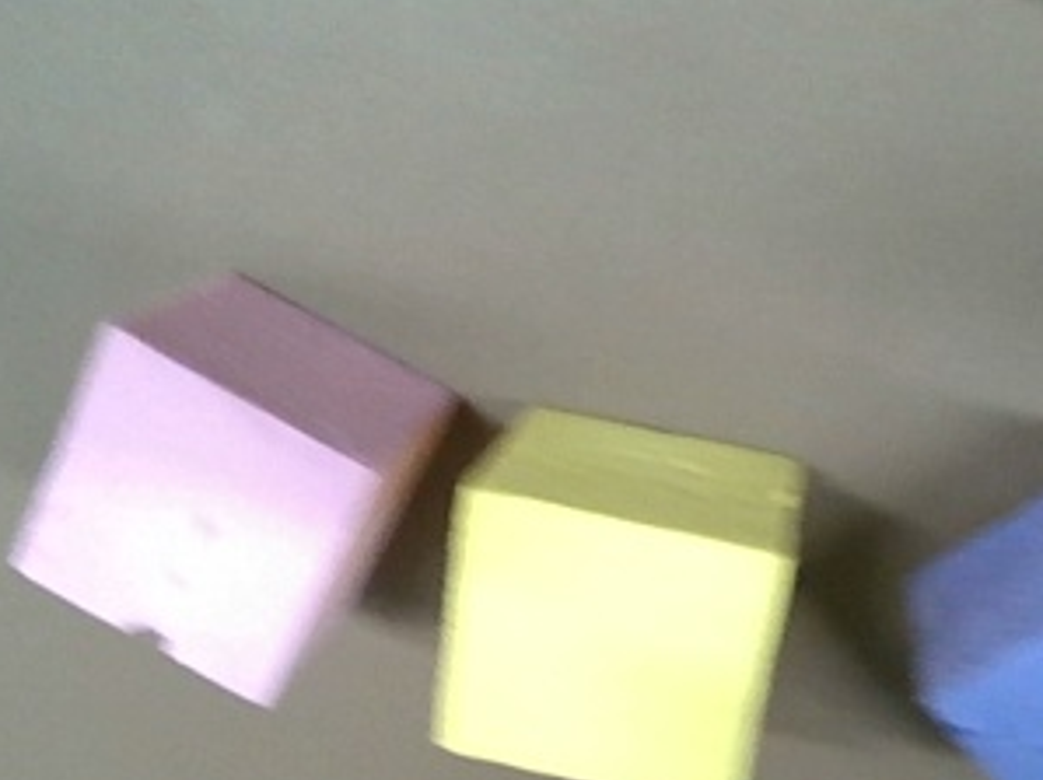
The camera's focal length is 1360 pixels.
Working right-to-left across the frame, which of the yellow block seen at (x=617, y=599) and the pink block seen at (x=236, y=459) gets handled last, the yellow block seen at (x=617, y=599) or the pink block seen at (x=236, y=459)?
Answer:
the pink block
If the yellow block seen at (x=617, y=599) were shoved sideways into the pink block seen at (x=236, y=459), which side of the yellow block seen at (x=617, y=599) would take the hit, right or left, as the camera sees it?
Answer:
left
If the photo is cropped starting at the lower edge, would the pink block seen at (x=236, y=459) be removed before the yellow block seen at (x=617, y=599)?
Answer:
no
